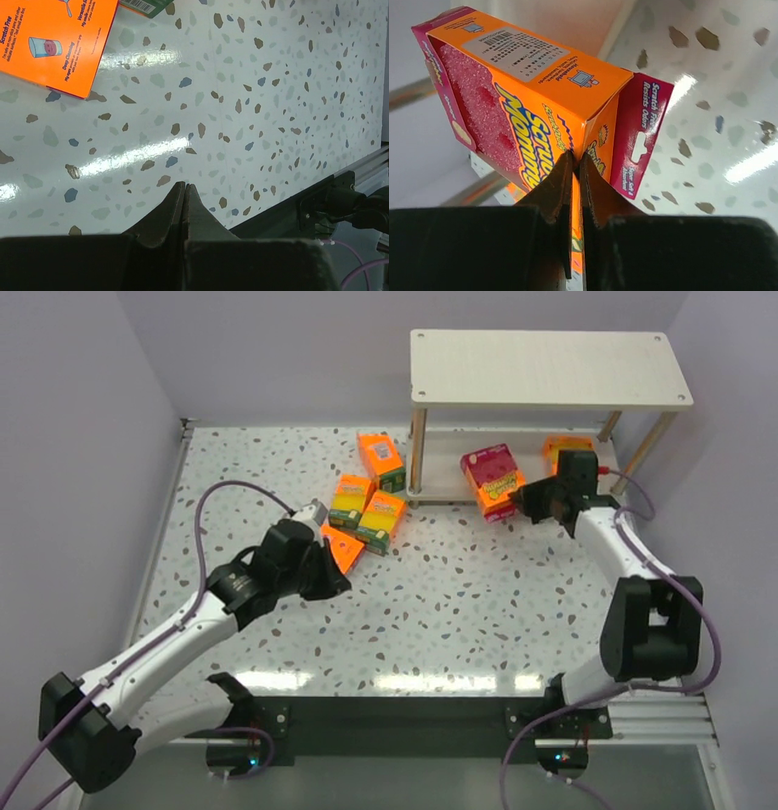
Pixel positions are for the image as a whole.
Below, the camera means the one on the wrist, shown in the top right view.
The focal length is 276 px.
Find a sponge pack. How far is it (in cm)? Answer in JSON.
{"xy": [528, 92], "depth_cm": 12.5}
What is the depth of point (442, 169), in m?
0.822
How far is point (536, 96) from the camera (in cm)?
12.2
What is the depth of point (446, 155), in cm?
76.9
